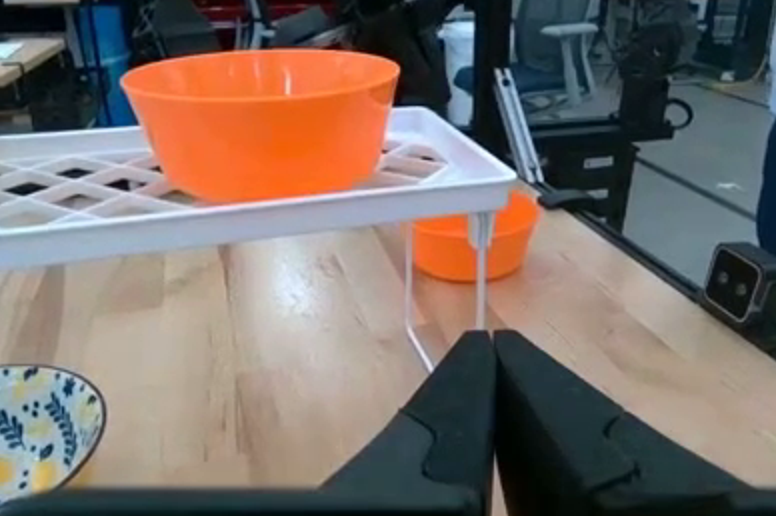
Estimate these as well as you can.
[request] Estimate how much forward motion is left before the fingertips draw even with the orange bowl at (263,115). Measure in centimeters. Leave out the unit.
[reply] 14.3
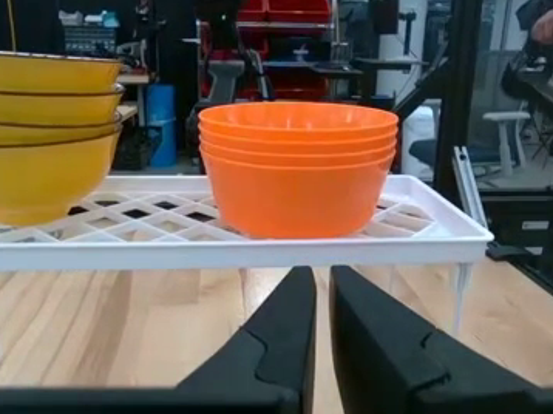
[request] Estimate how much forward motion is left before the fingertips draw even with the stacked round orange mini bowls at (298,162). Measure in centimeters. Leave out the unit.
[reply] 14.6
